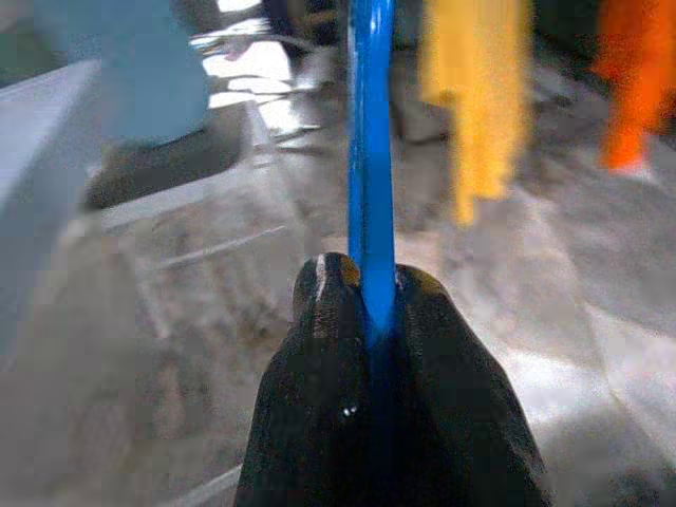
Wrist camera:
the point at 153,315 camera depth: 1003 millimeters.
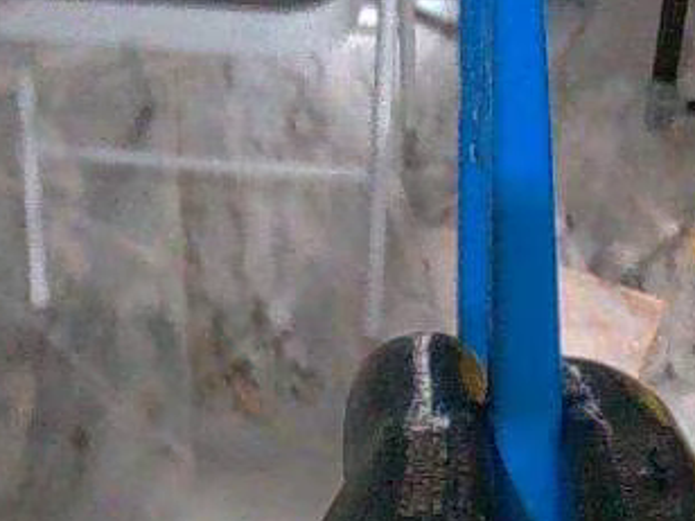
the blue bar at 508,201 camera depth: 81 millimeters.
